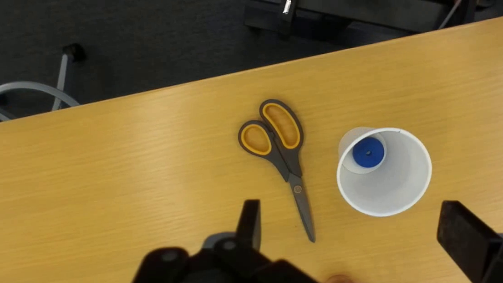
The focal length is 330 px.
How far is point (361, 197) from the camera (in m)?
0.34
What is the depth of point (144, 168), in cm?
43.7
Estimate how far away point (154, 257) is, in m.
0.11
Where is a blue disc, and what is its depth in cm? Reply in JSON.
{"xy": [368, 148], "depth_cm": 41.7}
